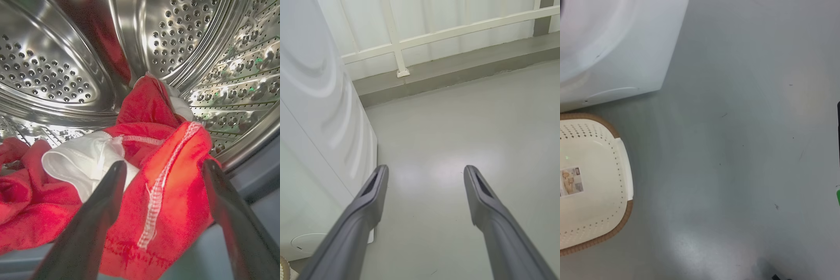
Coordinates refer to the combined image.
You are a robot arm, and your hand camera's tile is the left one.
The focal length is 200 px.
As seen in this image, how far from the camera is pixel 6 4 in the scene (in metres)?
0.270

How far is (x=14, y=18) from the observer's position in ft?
0.925

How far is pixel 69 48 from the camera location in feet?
1.043

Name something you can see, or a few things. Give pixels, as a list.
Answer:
- steel drum (27,65)
- red clothes (156,187)

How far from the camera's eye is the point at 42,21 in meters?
0.293
